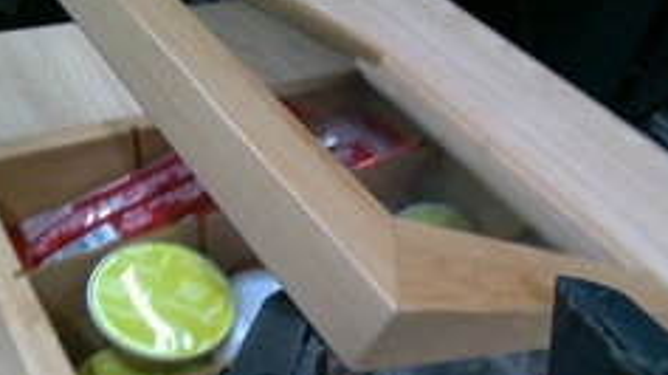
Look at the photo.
Jaw opening for the lid at <159, 289> in cm? Digits only. Answer: 5.1
What is the distance between the camera and the lid at <159, 289> in cm? Digits only. Answer: 23.0
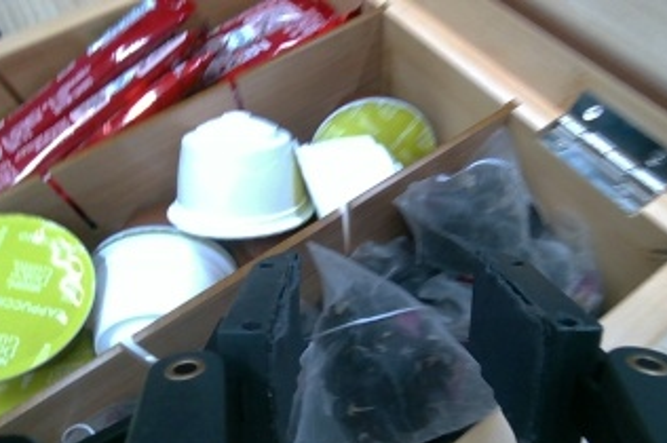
Jaw opening for the metal hinge at <630, 165> in cm? Digits only. Answer: 2.0
What is the distance between the camera and the metal hinge at <630, 165> in cm? Digits only. Answer: 13.9
